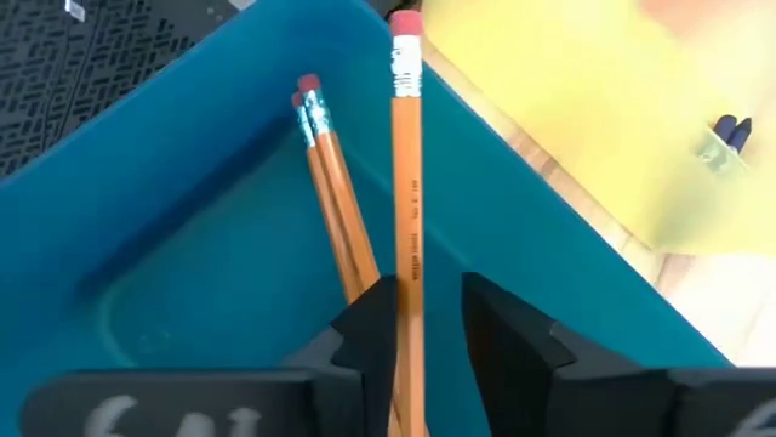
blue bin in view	yes
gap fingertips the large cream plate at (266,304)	not in frame
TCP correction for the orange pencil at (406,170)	left 0.7 cm and up 3.5 cm
